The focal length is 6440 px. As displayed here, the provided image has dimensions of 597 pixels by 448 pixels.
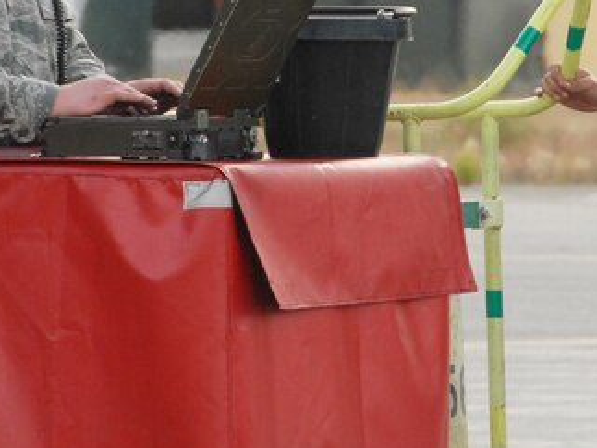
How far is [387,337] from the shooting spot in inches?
516

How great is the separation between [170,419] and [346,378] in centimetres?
80

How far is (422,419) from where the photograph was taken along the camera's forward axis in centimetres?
1340

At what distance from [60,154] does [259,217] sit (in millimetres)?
735

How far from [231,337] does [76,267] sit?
40 cm

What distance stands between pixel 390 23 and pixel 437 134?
40.5 meters

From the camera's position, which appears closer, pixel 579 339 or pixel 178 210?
pixel 178 210

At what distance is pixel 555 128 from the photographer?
56124 millimetres

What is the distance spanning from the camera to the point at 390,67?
13347mm

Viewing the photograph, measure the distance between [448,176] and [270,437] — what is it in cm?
169

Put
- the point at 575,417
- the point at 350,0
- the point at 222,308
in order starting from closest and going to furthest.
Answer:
the point at 222,308 < the point at 575,417 < the point at 350,0

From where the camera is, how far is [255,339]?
12.1 meters

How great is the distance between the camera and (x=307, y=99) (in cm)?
1326

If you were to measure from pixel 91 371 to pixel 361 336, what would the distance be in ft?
2.77

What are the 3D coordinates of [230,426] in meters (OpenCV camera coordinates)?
(-0.13, 0.38, 11.99)

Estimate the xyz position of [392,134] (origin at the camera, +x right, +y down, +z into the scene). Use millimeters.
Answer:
(776, -738, 52989)

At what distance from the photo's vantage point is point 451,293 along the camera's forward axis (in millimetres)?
13516

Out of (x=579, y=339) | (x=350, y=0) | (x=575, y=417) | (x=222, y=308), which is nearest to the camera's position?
(x=222, y=308)

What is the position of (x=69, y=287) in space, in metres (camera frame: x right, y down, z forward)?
(-0.44, 0.12, 12.24)

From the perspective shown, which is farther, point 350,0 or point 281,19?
point 350,0

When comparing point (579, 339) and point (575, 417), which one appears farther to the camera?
point (579, 339)

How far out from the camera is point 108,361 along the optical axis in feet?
40.0

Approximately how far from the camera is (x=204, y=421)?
12018 mm
